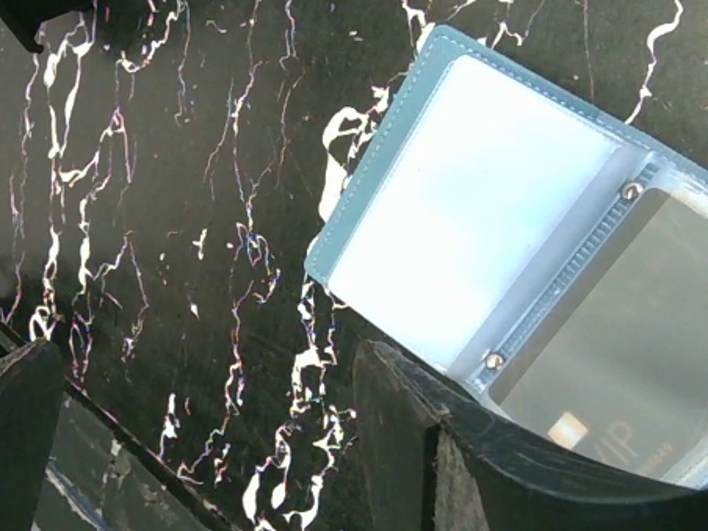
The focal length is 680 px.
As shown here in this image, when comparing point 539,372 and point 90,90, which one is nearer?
point 539,372

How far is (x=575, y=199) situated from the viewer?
21.9 centimetres

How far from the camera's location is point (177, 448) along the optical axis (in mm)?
359

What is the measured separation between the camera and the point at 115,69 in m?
0.352

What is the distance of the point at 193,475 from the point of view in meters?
0.355

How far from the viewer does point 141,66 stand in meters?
0.340

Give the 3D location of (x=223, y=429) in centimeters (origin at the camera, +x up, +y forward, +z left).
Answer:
(-8.3, 33.7, 6.7)

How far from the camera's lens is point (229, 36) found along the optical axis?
1.002ft

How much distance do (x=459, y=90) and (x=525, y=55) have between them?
0.093 feet

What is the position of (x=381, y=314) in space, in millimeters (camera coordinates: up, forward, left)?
(-18, 254, -9)

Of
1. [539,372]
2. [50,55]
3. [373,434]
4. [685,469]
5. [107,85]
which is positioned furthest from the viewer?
[50,55]

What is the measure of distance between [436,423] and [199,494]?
29.3 cm

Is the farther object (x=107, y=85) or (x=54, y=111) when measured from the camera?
(x=54, y=111)

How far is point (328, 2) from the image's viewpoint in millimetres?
274

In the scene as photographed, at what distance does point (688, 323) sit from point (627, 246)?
2.6 cm

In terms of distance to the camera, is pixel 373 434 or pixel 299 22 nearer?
pixel 373 434

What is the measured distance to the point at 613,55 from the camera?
221 millimetres

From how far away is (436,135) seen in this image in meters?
0.232

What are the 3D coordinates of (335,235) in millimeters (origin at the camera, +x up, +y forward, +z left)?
(11, 260, 8)

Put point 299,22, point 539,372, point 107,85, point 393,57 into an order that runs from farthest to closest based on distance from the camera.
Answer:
point 107,85, point 299,22, point 393,57, point 539,372

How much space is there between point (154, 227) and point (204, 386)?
8.7cm

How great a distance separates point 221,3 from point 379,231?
0.140m

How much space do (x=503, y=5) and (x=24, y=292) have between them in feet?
1.152
